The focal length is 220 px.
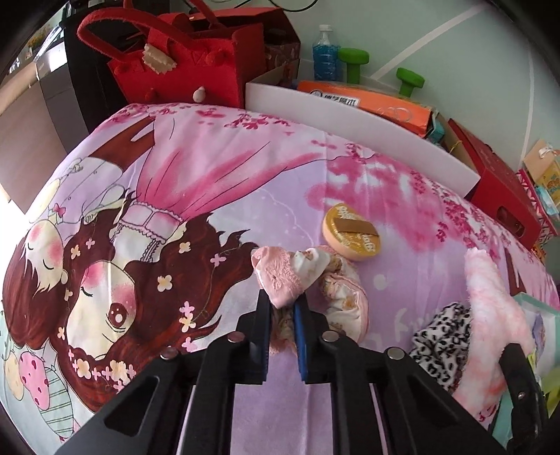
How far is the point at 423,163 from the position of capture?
25.6 cm

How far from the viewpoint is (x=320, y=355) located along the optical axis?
72 mm

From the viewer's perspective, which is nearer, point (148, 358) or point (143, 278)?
point (148, 358)

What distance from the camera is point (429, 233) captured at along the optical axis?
0.190 m

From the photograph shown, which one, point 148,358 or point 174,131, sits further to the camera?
point 174,131

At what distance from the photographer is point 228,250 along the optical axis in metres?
0.155

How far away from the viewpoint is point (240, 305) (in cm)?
13.5

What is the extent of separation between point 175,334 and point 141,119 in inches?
11.88

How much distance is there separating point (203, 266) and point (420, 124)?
0.315 m

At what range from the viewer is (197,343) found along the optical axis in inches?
4.68

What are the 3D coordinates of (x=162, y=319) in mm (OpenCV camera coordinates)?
(-79, 53, 123)

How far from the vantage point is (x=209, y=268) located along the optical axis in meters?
0.146

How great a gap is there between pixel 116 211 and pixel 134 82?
1.061 ft

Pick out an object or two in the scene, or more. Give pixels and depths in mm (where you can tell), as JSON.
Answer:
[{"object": "crumpled pink patterned cloth", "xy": [280, 277], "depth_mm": 111}, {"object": "printed bedsheet", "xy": [196, 182], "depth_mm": 187}, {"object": "leopard-print cloth", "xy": [441, 333], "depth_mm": 106}, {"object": "red felt bag", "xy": [182, 63]}, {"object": "round yellow tin", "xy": [352, 233], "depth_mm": 152}]

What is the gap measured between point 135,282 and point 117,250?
0.116 feet

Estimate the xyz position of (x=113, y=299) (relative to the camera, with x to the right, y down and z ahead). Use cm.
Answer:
(-12.4, 4.4, 12.1)

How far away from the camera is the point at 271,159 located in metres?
0.214

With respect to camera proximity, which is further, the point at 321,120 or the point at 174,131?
the point at 321,120
